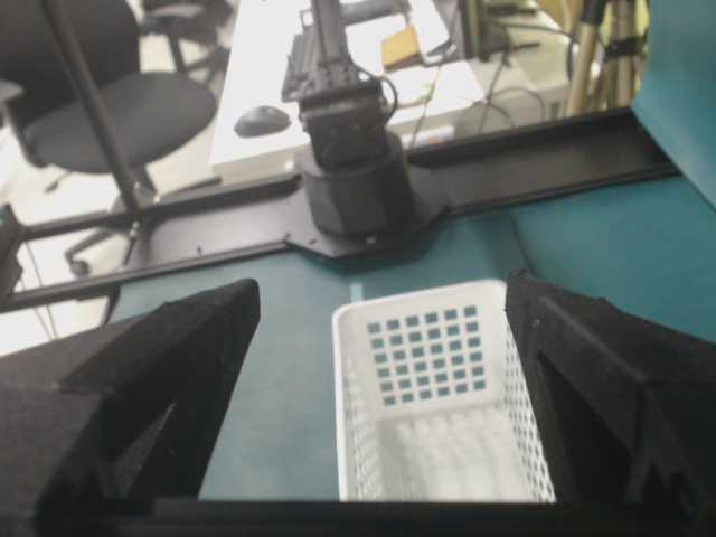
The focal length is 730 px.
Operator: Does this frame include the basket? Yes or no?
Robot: yes
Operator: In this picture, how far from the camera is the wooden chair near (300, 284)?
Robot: not in view
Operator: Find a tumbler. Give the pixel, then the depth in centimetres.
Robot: tumbler not visible
